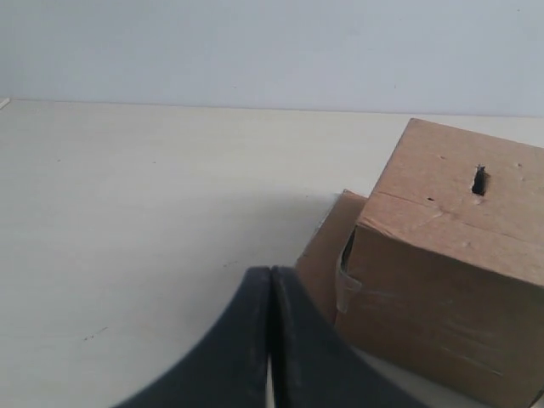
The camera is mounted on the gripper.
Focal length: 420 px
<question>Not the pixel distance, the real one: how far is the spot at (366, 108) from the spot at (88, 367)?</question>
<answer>54.9 centimetres</answer>
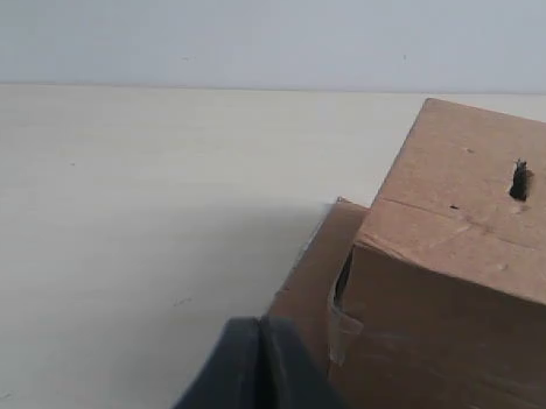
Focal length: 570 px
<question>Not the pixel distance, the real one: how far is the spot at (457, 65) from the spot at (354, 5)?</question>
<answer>15.0 centimetres</answer>
